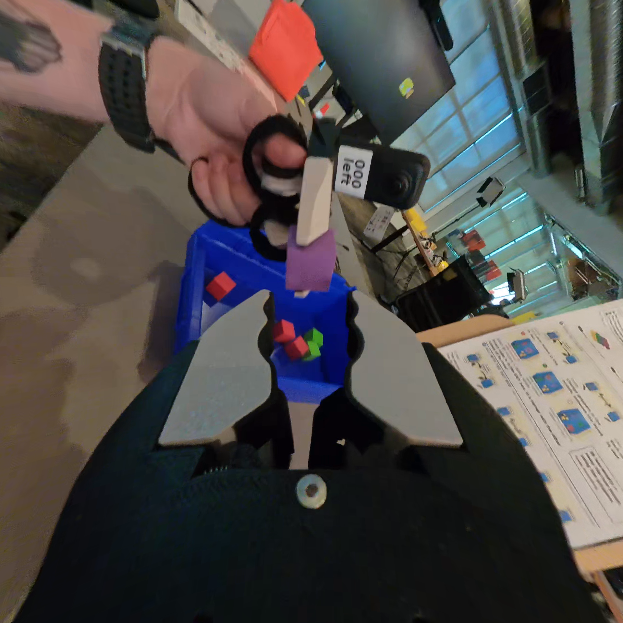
How far back from the lens is the spot at pixel (38, 86)? A rough figure will do.
=> approximately 19 centimeters
Say whether the spot at pixel (425, 372) sits closer to the lens than the spot at pixel (438, 92) does. Write 1 for yes and 0 for no.
=> 1
Range to the spot at pixel (377, 113)? A rough figure will do.
=> approximately 317 centimeters
